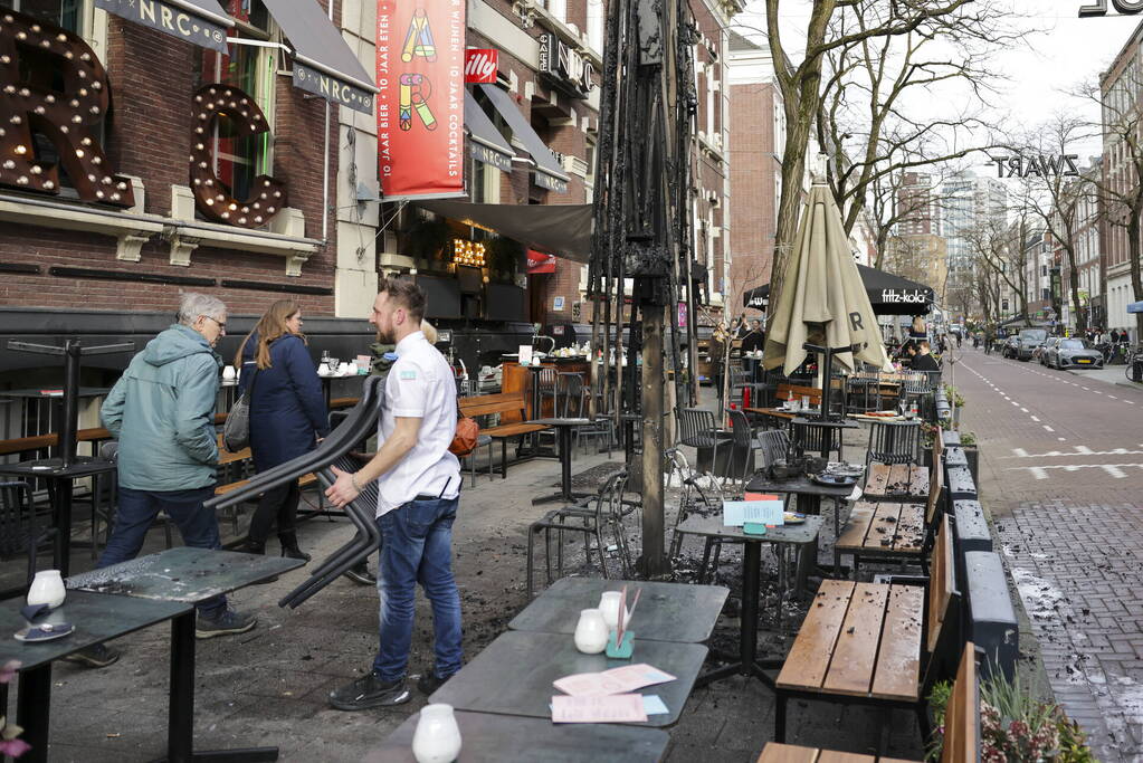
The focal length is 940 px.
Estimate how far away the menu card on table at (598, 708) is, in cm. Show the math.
Endpoints: (550, 709), (644, 708)
Physical size ≈ 25.8 cm
Size in the image = √((644 − 550)² + (709 − 708)²) = 94 px
Depth = focal length × physical size ÷ size in the image = 940 × 25.8 ÷ 94 = 258.0 cm
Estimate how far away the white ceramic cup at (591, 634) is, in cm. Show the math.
Endpoints: (591, 608), (591, 655)
Physical size ≈ 14.9 cm
Size in the image = 655 − 608 = 47 px
Depth = focal length × physical size ÷ size in the image = 940 × 14.9 ÷ 47 = 298.0 cm
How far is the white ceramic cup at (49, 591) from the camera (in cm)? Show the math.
Endpoints: (27, 593), (66, 593)
Physical size ≈ 13.3 cm
Size in the image = 66 − 27 = 39 px
Depth = focal length × physical size ÷ size in the image = 940 × 13.3 ÷ 39 = 320.6 cm
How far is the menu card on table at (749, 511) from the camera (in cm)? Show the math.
Endpoints: (722, 513), (784, 512)
Physical size ≈ 33.8 cm
Size in the image = √((784 − 722)² + (513 − 512)²) = 62 px
Depth = focal length × physical size ÷ size in the image = 940 × 33.8 ÷ 62 = 512.5 cm
